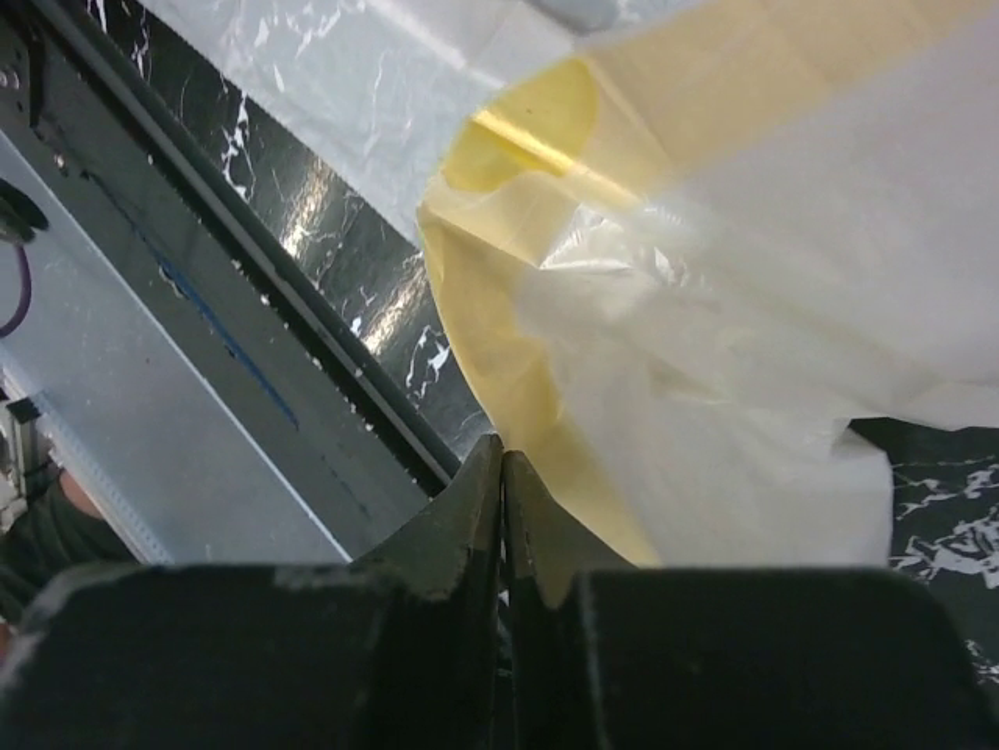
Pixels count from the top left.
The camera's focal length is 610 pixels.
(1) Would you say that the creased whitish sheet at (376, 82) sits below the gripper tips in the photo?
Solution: No.
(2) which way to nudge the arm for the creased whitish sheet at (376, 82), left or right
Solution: Left.
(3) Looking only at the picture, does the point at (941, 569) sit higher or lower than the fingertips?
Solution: Lower.
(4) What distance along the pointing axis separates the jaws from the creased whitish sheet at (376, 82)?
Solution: 7.1in.
